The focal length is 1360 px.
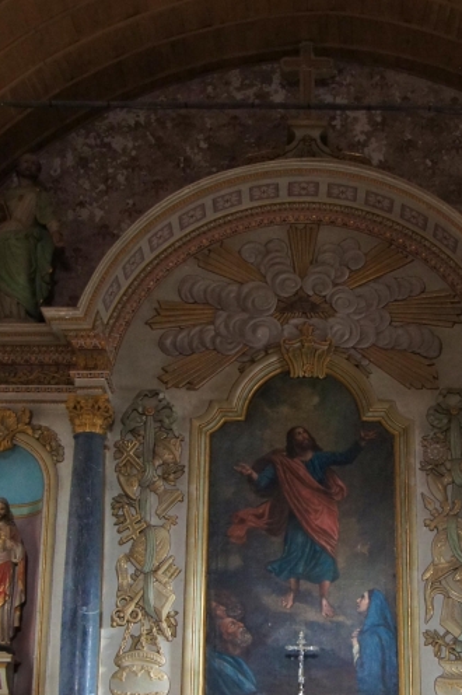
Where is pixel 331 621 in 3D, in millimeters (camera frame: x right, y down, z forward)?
(861, 2360, 11565)

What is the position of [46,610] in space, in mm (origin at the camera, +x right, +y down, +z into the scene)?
(-1584, 2248, 11592)

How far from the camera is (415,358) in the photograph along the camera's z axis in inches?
492

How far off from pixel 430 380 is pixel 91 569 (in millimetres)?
3518

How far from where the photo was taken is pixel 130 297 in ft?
40.5

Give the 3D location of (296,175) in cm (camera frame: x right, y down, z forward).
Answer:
(58, -151, 1232)

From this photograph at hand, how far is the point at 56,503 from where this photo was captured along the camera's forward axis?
11.9m

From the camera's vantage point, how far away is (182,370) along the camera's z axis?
41.3 feet

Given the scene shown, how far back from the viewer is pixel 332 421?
40.6 ft

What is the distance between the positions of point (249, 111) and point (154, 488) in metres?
3.79

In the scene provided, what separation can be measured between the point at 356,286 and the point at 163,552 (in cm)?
309

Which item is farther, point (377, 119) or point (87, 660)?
point (377, 119)

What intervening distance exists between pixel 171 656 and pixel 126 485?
159cm

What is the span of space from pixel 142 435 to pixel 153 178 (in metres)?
2.48

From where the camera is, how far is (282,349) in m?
12.5

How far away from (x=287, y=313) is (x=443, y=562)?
274 cm

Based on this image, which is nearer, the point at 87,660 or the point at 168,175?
the point at 87,660

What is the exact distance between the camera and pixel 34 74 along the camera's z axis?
41.5ft

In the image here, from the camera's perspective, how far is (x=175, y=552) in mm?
11962

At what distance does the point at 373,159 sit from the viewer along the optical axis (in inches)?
516
